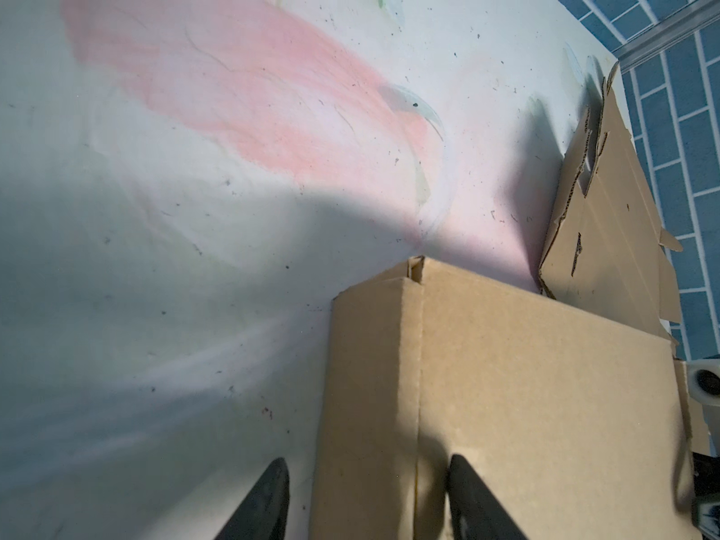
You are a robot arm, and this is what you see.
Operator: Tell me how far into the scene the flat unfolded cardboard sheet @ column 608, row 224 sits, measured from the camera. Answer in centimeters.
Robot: 37.9 centimeters.
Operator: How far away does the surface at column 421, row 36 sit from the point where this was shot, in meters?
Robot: 0.214 meters.
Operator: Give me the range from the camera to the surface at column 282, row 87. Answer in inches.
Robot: 5.7 inches.
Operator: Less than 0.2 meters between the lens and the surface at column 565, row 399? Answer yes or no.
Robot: Yes.
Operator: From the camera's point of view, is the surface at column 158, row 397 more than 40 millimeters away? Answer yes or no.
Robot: Yes.
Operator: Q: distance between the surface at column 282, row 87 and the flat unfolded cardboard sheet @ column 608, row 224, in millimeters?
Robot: 419 millimeters.
